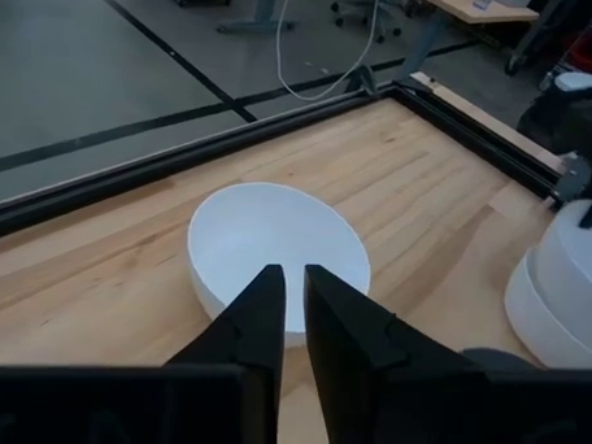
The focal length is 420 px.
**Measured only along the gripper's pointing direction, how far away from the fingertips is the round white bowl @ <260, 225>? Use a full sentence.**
In the gripper's forward direction, the gap from the tips to the round white bowl @ <260, 225> measures 28.6 centimeters.

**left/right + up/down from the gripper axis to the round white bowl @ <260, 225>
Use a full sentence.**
Move the gripper 1.0 centimeters to the left and 9.5 centimeters down.

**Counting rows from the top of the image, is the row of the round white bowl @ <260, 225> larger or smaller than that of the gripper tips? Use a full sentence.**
The row number is smaller for the round white bowl @ <260, 225>.

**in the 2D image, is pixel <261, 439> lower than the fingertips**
Yes.

